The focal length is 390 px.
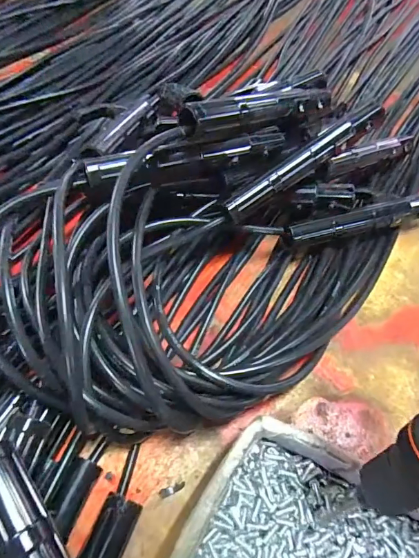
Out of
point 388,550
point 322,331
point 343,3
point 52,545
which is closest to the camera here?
point 52,545

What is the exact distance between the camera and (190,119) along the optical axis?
0.332 metres

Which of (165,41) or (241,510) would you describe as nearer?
(241,510)

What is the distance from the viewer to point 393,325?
0.414m

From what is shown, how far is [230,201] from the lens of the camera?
0.389m

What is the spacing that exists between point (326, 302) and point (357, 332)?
51 millimetres

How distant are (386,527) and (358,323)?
0.190 m

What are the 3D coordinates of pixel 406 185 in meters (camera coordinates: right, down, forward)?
(0.260, -0.123, 0.514)

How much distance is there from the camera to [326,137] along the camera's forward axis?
0.395 meters

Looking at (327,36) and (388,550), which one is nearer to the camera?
(388,550)

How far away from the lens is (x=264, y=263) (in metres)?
0.452

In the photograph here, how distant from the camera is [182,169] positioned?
1.206 feet

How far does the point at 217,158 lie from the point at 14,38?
2.026 ft

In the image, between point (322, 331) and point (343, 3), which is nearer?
point (322, 331)

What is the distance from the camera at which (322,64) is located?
2.216 feet

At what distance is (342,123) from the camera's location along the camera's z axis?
15.63 inches

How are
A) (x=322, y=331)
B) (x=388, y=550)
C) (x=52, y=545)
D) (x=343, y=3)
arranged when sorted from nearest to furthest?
(x=52, y=545) → (x=388, y=550) → (x=322, y=331) → (x=343, y=3)

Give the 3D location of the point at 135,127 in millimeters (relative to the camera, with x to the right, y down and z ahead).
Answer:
(-83, -169, 434)

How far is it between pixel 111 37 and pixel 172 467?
0.732 metres

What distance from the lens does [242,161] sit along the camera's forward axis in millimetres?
382

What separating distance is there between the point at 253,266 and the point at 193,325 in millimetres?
106

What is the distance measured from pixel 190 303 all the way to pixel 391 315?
0.219 meters

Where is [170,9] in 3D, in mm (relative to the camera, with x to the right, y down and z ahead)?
(-76, -534, 774)
